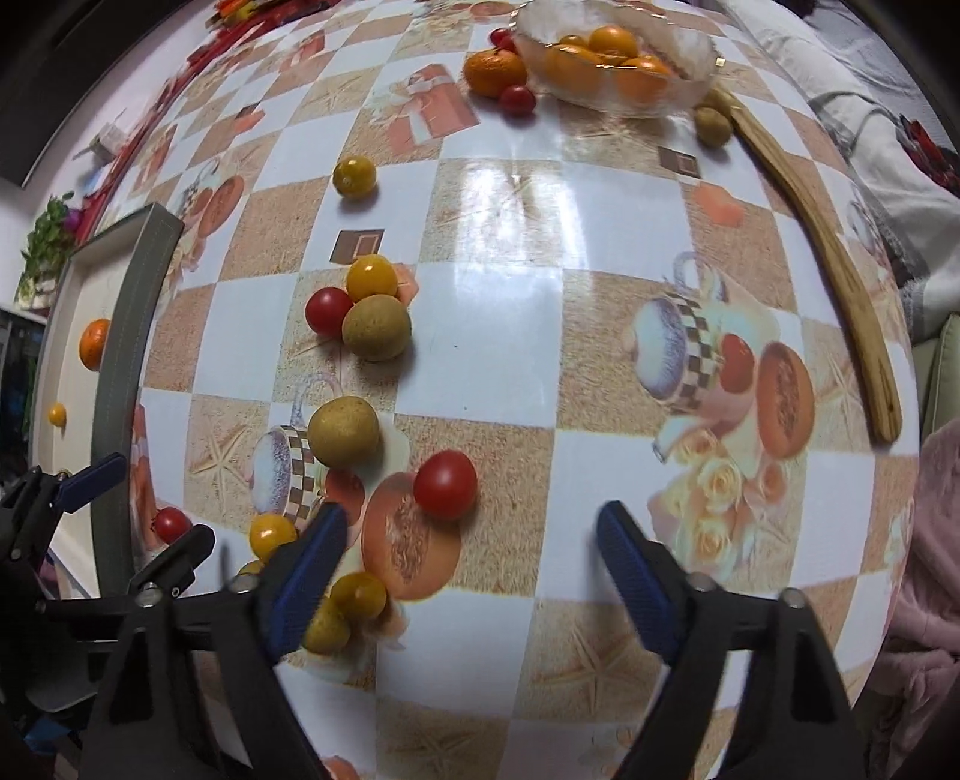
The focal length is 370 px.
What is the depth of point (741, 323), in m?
0.129
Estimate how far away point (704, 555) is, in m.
0.120
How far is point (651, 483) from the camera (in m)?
0.128
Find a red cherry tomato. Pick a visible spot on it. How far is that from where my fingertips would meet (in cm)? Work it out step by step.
Where the fingertips would meet: at (474, 511), depth ≈ 12.9 cm
Red cherry tomato: at (445, 483), depth ≈ 12.1 cm
Ahead = object depth - fingertip depth = 12.1 - 12.9 = -0.8 cm
Right of the fingertips ≈ -1.0 cm
Down from the fingertips ≈ -1.2 cm
Distance = √(ahead² + right² + down²) = √((-0.8)² + (-1.0)² + (-1.2)²) = 1.8 cm
